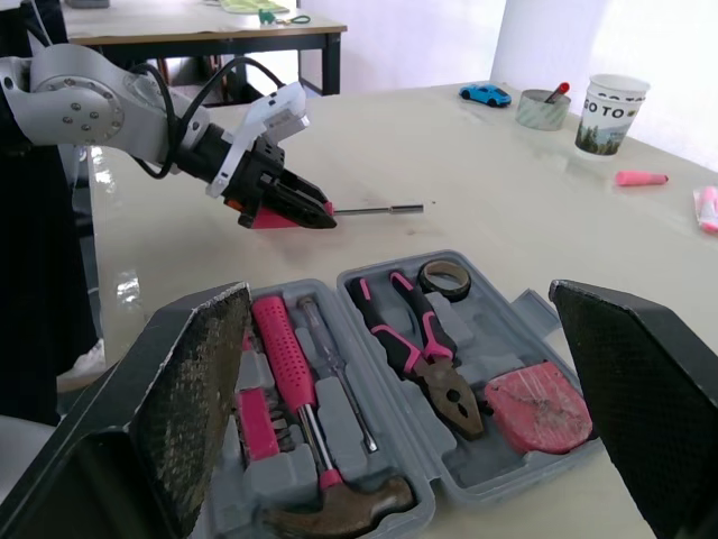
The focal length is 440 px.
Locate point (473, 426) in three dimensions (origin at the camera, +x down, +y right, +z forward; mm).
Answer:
(92, 66, 256)

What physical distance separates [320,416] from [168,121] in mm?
250

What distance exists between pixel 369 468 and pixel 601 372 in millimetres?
186

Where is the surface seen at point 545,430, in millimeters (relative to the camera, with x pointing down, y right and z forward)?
(94, 108, 253)

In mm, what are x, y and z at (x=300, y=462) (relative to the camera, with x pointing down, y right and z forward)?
(105, -33, 236)

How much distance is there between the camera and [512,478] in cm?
23.5

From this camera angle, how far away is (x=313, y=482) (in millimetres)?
229

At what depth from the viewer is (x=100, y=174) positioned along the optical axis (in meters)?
0.524

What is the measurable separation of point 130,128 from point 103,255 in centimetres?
12.9

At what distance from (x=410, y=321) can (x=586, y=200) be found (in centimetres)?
34.8

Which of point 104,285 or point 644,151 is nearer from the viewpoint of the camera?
point 104,285

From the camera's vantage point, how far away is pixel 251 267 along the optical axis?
39.6cm

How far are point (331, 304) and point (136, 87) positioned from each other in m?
0.218

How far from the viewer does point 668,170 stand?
64.5cm

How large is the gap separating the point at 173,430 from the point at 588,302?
0.079 metres

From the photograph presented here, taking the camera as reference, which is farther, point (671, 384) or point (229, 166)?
point (229, 166)

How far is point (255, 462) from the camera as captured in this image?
0.765 ft

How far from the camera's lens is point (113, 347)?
1.033 ft

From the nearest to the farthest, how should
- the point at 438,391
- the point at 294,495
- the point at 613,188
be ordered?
the point at 294,495
the point at 438,391
the point at 613,188

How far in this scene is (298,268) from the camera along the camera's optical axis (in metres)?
0.400

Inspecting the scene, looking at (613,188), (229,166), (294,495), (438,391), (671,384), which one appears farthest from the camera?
(613,188)

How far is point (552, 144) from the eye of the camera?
2.293ft

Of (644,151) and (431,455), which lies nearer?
(431,455)
